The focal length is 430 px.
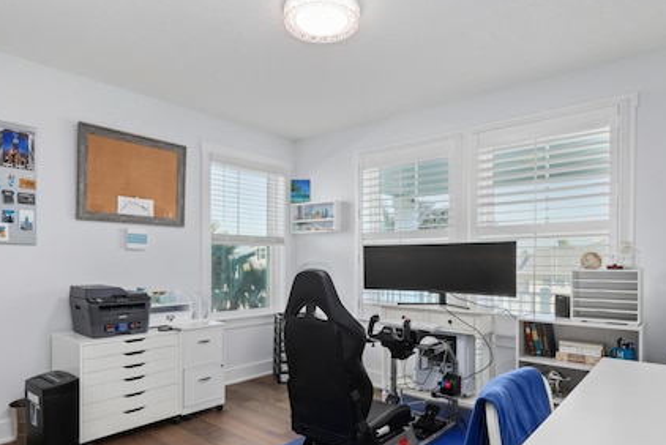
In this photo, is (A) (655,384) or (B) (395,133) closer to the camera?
(A) (655,384)

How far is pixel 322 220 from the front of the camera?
447 cm

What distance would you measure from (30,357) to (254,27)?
264 centimetres

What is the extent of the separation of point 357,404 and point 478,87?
2.66 m

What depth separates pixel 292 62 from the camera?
10.2ft

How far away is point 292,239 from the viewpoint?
4875mm

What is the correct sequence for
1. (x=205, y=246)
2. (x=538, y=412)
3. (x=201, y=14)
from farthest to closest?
(x=205, y=246)
(x=201, y=14)
(x=538, y=412)

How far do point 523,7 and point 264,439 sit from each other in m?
3.02

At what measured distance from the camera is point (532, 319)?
2900 millimetres

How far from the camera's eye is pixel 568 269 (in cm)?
311

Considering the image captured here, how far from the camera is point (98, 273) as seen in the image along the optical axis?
3312 millimetres

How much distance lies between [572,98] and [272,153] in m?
2.82

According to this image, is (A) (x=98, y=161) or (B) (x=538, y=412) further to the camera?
(A) (x=98, y=161)

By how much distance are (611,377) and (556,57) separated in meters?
2.22

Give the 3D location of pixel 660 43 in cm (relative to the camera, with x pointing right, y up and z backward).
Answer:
(206, 111, -285)

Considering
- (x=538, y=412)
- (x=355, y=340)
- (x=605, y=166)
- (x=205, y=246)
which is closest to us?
(x=538, y=412)

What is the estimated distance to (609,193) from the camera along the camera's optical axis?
3011 mm

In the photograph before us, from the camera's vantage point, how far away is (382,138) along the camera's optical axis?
14.0ft

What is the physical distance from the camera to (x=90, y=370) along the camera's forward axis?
272 centimetres

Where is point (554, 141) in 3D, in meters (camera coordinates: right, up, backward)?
(1.64, 0.58, -3.27)

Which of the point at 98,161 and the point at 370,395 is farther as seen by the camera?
the point at 98,161

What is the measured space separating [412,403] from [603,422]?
8.20 ft

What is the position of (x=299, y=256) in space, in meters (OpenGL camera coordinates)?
(-0.38, -0.40, -4.84)
